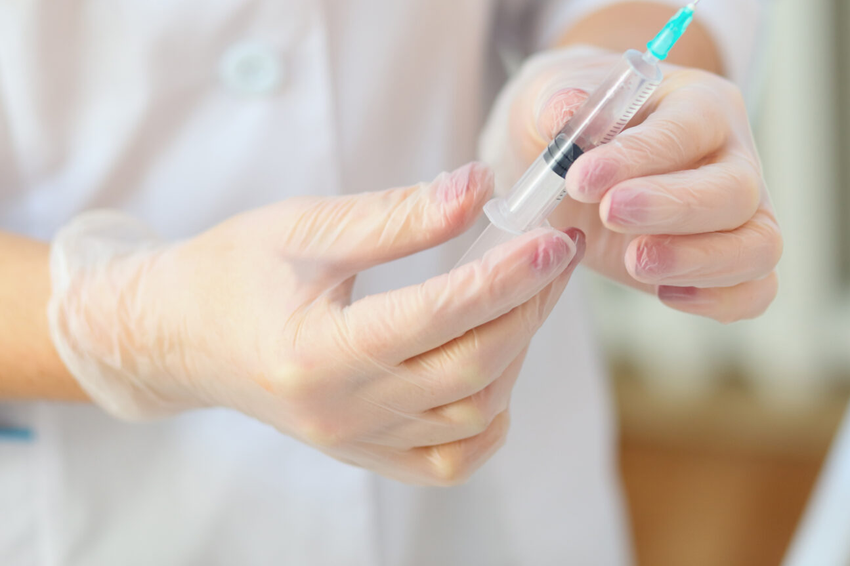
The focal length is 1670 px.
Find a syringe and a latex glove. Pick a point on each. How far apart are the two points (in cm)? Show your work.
Syringe: at (589, 130), depth ≈ 55.4 cm
Latex glove: at (308, 321), depth ≈ 54.3 cm
Offset across the image ≈ 11.0 cm
Depth offset = 55.4 - 54.3 = 1.1 cm
Distance = sqrt(offset across the image^2 + depth offset^2) = sqrt(11.0^2 + 1.1^2) = 11.1 cm
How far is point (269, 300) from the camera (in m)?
0.552
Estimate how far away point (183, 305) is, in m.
0.573
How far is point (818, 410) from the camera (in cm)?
164.8
